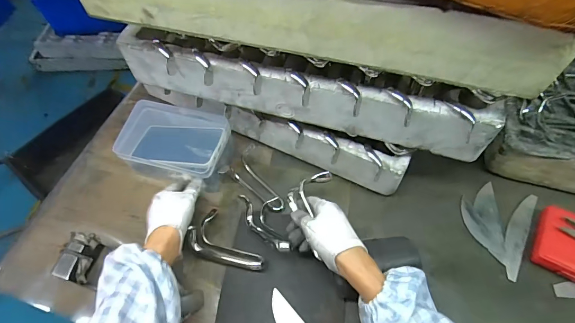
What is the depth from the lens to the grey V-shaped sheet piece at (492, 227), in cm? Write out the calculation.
Edges: (533, 194), (509, 281)
Actual size parallel to the image plane ≈ 14.5 cm
Size in the image = sqrt((533 - 509)^2 + (281 - 194)^2) = 90 px
Focal length ≈ 340 px
Distance = focal length * actual size / size in the image = 340 * 14.5 / 90 = 54.8 cm
